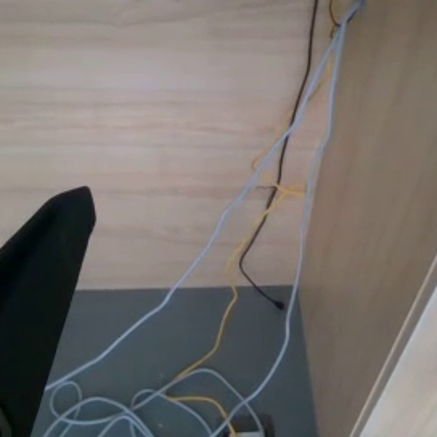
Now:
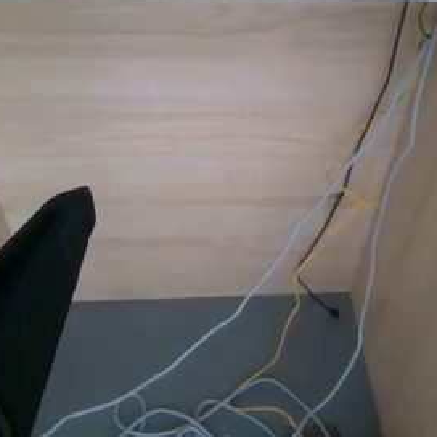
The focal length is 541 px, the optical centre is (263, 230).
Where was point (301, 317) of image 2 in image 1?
[238, 309]
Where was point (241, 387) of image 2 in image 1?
[179, 377]
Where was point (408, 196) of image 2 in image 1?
[332, 187]
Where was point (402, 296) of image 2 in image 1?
[328, 287]
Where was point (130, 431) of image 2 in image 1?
[64, 418]
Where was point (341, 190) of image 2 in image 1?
[274, 181]
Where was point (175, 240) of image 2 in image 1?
[115, 230]
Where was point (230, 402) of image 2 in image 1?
[166, 391]
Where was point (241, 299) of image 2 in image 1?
[187, 291]
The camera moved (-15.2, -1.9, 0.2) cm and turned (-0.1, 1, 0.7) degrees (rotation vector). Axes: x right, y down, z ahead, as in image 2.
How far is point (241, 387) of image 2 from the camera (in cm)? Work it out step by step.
Match in image 1: (179, 377)
Lens distortion: small
Corrected for the turn = (179, 377) rotated by (0.1, -1, -0.7) degrees = (171, 377)
Shift in x = 171 − 241 = -70 px
Pixels from centre = 171 − 263 = -92 px
Depth = (focal length × move right − pixels from centre × move ahead) ÷ shift = (541 × (-15.2) − (-92) × 0.2) ÷ (-70) = (-8223.2 − (-18.4)) ÷ (-70) = -8204.8 ÷ (-70) = 117.2 cm
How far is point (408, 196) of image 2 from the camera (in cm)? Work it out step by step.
Match in image 1: (332, 187)
Lens distortion: small
Corrected for the turn = (332, 187) rotated by (0.1, -1, -0.7) degrees = (322, 185)
Shift in x = 322 − 408 = -86 px
Pixels from centre = 322 − 263 = 59 px
Depth = (focal length × move right − pixels from centre × move ahead) ÷ shift = (541 × (-15.2) − 59 × 0.2) ÷ (-86) = (-8223.2 − 11.8) ÷ (-86) = -8235 ÷ (-86) = 95.8 cm
